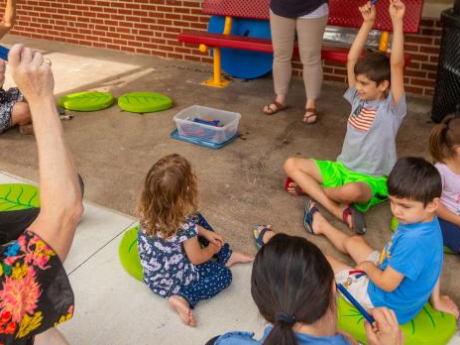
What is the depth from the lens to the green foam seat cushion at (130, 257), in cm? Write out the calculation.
Opposite edges: (133, 225), (139, 282)
Actual size across the line of sight ≈ 28.8 cm
Apparent size = √((139 − 133)² + (282 − 225)²) = 57 px
Focal length ≈ 590 px
Depth = focal length × actual size / apparent size = 590 × 28.8 / 57 = 298.1 cm
